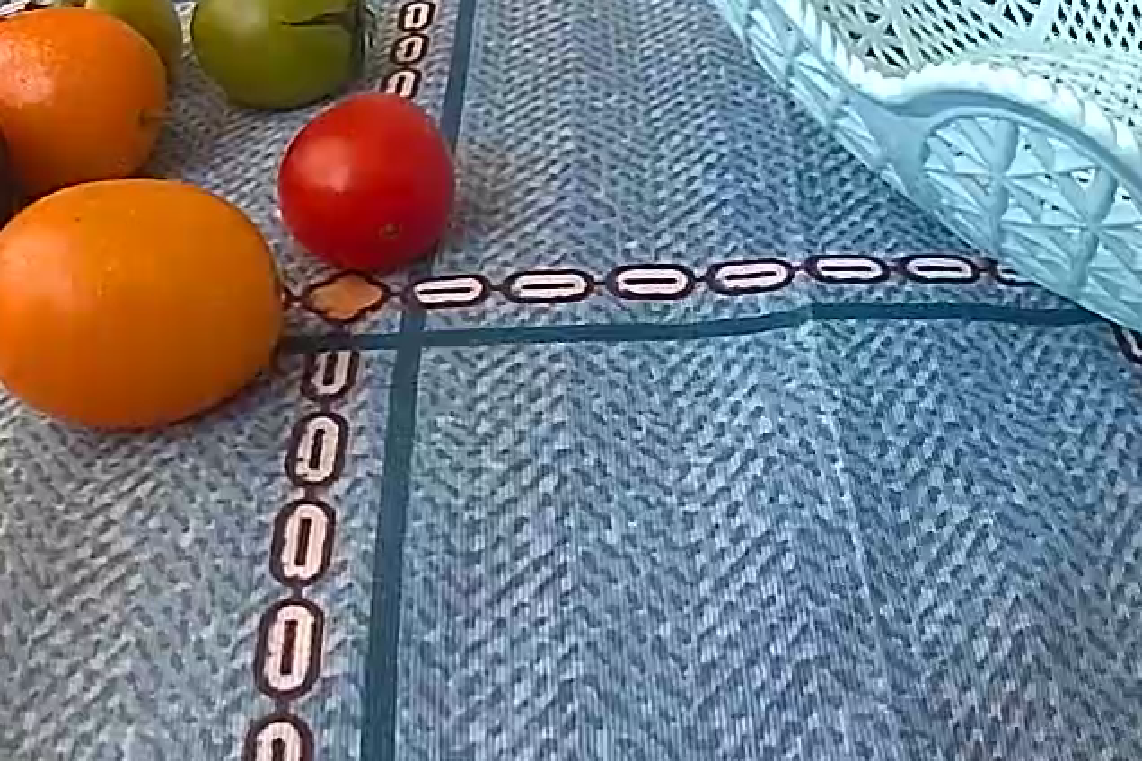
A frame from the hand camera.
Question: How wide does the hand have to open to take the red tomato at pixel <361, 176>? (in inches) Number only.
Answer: 1

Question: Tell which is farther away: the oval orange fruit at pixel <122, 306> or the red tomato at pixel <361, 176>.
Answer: red tomato

